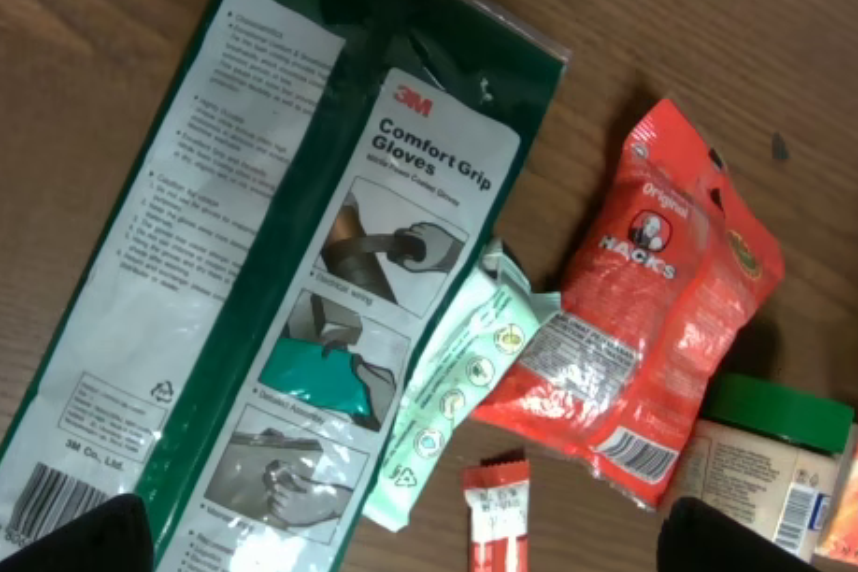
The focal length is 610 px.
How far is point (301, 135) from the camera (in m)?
0.23
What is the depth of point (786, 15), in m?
0.32
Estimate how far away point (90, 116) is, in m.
0.23
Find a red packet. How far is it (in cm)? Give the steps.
Position in the image: (494, 483)
Edges: (471, 556), (526, 556)
Apparent span = 526 - 471 = 55 px
Physical span ≈ 2.7 cm
Distance from the camera = focal length · physical span / apparent span = 610 · 2.7 / 55 = 29.9 cm
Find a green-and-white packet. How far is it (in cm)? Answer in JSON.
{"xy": [494, 316], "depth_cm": 25.5}
